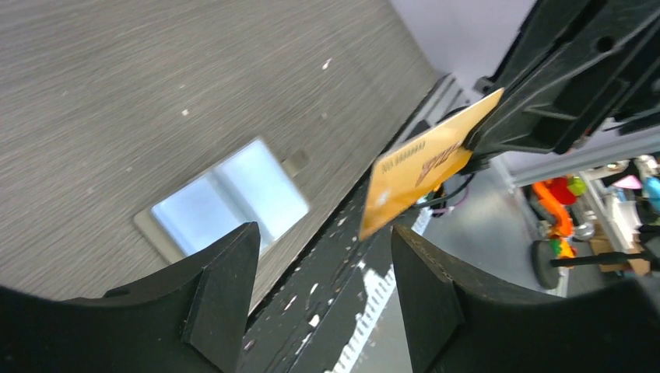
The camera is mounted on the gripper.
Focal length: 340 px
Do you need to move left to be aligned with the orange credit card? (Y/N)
N
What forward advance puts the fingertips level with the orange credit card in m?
0.017 m
